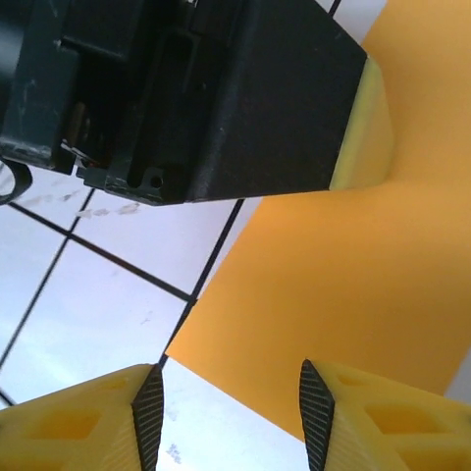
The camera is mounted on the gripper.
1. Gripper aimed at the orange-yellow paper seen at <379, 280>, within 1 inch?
No
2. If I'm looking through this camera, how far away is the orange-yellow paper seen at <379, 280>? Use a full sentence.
The depth of the orange-yellow paper seen at <379, 280> is 6.3 inches.
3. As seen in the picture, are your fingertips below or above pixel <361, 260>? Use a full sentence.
In the picture, the fingertips are below pixel <361, 260>.
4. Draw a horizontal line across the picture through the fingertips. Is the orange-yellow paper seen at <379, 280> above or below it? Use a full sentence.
In the picture, the orange-yellow paper seen at <379, 280> is above the fingertips.
